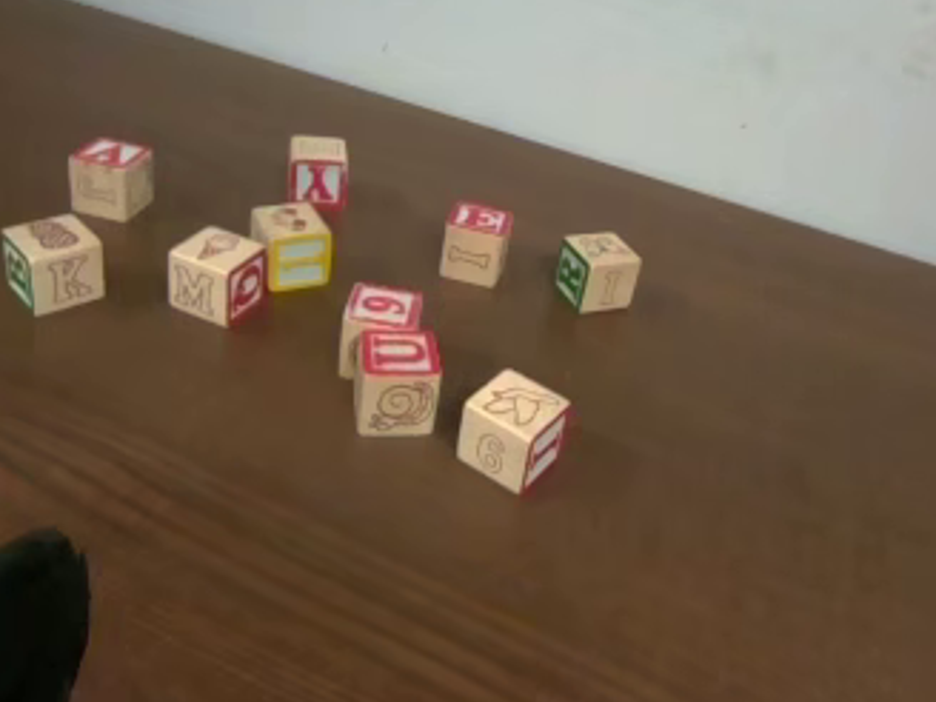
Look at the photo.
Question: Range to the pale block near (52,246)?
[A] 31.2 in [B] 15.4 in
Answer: B

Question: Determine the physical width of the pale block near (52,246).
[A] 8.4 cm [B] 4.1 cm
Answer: B

